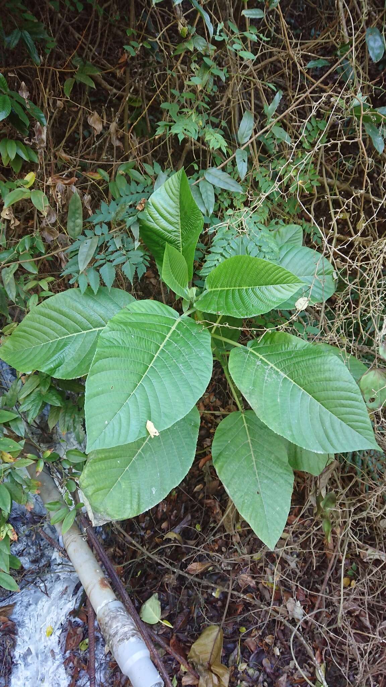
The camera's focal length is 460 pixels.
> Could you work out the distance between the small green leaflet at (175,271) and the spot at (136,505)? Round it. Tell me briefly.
About 45 cm.
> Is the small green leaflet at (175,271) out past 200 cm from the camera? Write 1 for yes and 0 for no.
0
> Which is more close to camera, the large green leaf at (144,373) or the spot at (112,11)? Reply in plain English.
The large green leaf at (144,373), by the look of it.
